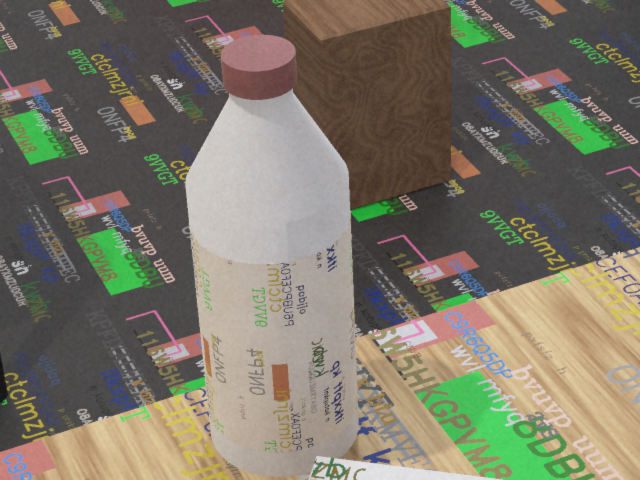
the point at (x=226, y=214) depth estimate (meters): 0.726
the bottle at pixel (x=273, y=271) z-depth (meters): 0.736
farthest of the point at (x=140, y=27) and the point at (x=312, y=194): point at (x=140, y=27)
the point at (x=312, y=194) distance from the bottle at pixel (x=273, y=271) (meters): 0.036
camera range to the point at (x=279, y=194) (meters): 0.722
measured depth of the point at (x=316, y=350) (meters): 0.766
the point at (x=358, y=457) distance from viewpoint (meters): 0.810
